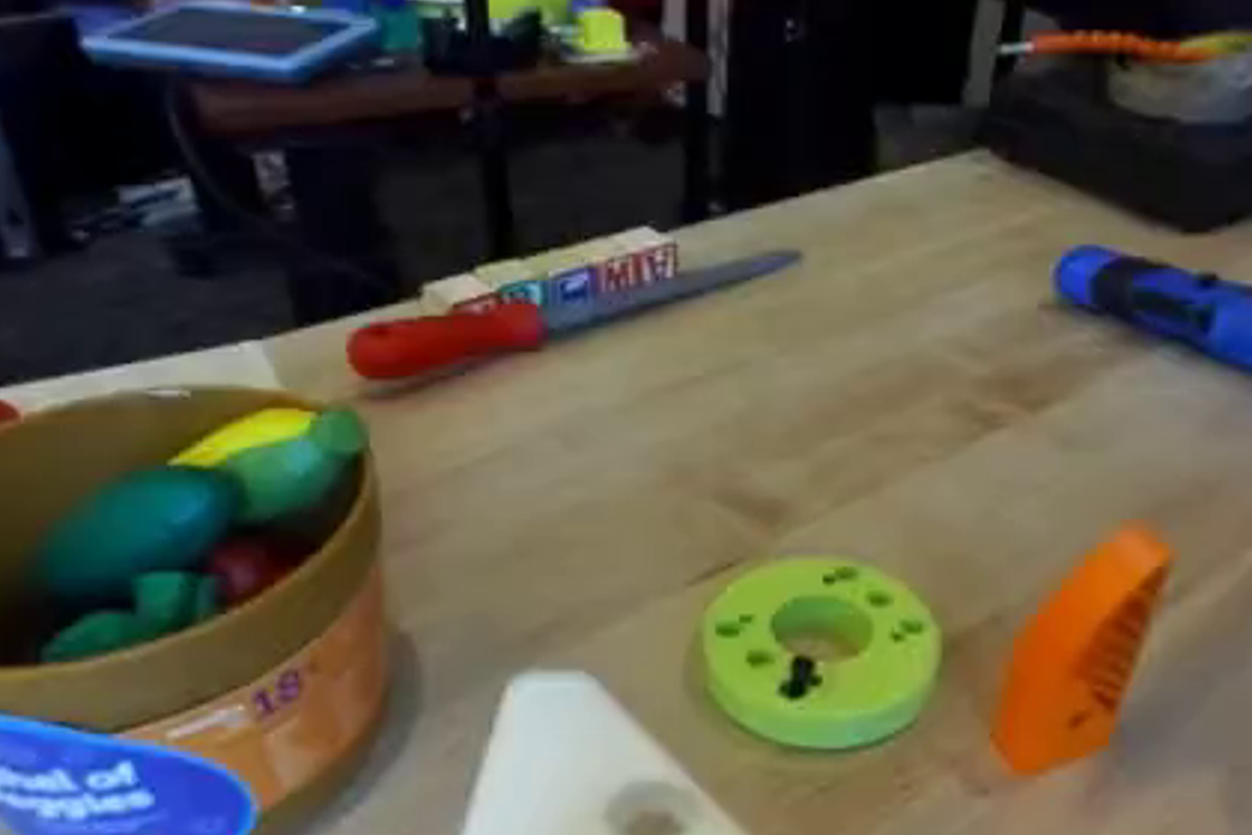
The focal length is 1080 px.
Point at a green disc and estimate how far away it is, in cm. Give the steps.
Location: (815, 630)
Edges: (702, 653), (940, 653)
Size in pixels = 940 - 702 = 238 px
Physical size ~ 8.6 cm
Distance = focal length * physical size / size in pixels = 1080 * 8.6 / 238 = 39.0 cm
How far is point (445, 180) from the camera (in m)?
3.244
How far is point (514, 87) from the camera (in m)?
1.421
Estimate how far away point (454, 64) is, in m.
1.416
